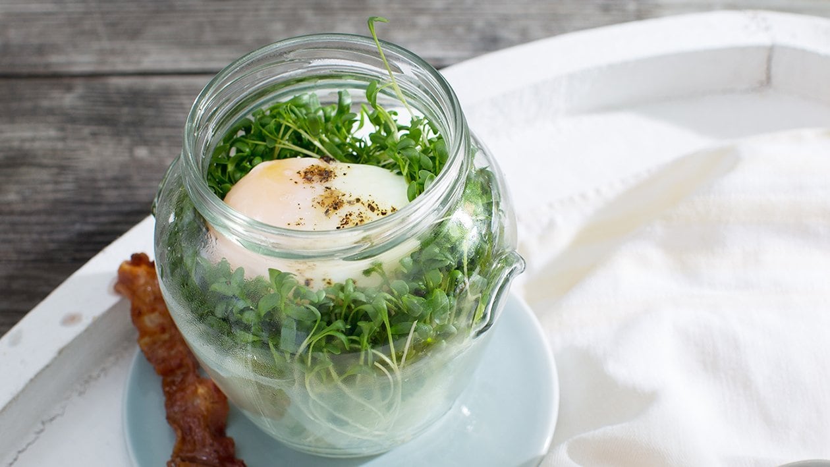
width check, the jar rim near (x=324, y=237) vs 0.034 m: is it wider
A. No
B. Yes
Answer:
B.
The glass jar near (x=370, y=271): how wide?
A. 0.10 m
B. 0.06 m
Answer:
A.
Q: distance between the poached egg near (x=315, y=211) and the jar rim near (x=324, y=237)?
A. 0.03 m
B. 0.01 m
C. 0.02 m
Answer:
A.
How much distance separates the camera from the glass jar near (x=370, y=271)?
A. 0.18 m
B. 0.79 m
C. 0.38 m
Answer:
C.
